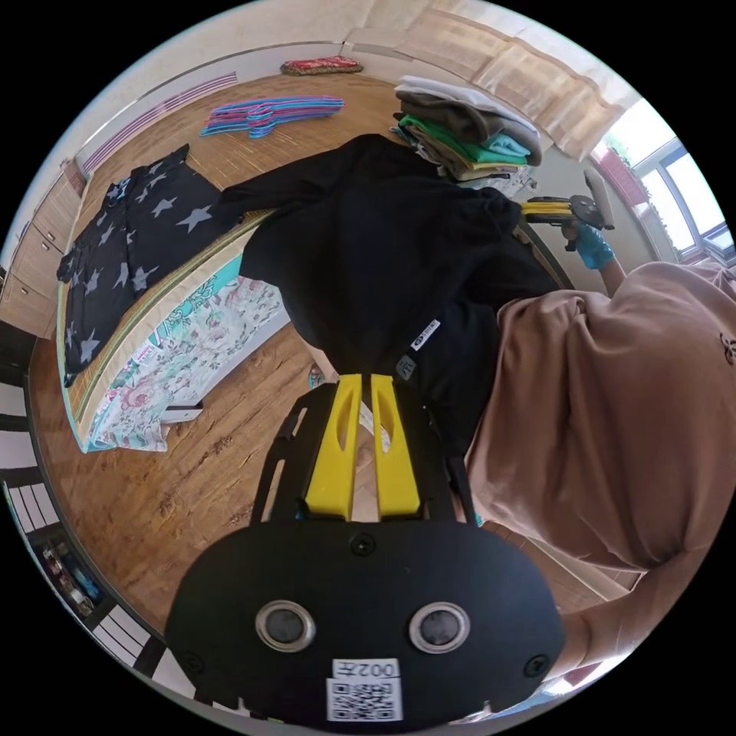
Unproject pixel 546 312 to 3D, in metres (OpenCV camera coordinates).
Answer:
(0.235, -0.084, 0.231)

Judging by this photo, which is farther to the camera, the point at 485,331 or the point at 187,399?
the point at 187,399

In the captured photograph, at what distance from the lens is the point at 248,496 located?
31.02 inches

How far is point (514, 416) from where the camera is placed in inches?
8.83

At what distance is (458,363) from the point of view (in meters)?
0.26

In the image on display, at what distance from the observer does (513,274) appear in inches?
12.14

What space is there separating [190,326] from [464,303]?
0.50 m

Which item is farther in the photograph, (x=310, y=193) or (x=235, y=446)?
(x=235, y=446)

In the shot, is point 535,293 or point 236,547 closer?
point 236,547

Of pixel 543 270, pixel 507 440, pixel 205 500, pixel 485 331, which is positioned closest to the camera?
pixel 507 440

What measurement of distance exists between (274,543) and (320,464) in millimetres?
33

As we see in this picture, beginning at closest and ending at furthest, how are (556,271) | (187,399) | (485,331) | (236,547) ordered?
(236,547) → (485,331) → (187,399) → (556,271)

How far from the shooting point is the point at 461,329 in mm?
264

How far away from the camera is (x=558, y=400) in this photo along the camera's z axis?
0.626ft

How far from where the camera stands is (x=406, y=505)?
61mm

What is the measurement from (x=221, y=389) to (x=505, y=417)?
1.03 meters

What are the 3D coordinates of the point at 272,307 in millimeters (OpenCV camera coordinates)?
(-285, -189, 563)

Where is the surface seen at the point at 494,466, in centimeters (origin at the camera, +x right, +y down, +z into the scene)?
(14.9, 11.2, 22.7)

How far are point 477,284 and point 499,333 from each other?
4.88 inches

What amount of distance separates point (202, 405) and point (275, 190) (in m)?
0.90

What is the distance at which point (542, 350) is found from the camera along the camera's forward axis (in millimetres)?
221

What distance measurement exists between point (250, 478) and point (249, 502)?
0.411 feet

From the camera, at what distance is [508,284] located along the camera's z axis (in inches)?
12.27
